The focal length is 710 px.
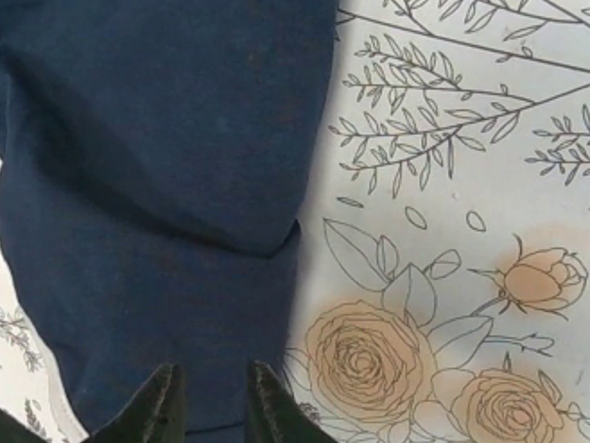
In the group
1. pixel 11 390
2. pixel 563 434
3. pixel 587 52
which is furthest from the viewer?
pixel 11 390

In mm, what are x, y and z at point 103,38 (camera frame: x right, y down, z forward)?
(-54, -51, 198)

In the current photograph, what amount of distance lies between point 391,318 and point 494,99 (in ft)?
0.212

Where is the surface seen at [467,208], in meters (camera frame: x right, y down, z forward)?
(0.043, -0.003, 0.187)

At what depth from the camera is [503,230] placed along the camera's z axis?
184 mm

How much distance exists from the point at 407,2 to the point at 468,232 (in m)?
0.059

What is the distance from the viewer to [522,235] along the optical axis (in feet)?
0.597

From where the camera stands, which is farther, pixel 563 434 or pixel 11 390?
pixel 11 390

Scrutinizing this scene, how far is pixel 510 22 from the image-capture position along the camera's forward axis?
0.567ft

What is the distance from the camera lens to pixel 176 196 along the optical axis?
7.63 inches

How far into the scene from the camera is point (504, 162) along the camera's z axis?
0.590ft

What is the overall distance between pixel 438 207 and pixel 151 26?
0.294 ft

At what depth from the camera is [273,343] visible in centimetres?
21.0

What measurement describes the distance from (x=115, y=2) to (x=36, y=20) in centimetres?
3.3

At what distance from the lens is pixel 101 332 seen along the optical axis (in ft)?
0.669

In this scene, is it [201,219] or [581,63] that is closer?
[581,63]

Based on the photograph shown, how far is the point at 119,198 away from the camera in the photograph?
199 millimetres

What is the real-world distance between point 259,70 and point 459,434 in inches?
4.52

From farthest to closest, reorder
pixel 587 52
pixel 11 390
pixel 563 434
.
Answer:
pixel 11 390 → pixel 563 434 → pixel 587 52

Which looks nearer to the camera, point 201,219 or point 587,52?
point 587,52

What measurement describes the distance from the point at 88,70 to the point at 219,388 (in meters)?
0.100

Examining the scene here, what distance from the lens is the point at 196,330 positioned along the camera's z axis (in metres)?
0.199

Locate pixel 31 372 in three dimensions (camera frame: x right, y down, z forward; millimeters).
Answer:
(-110, 62, 279)
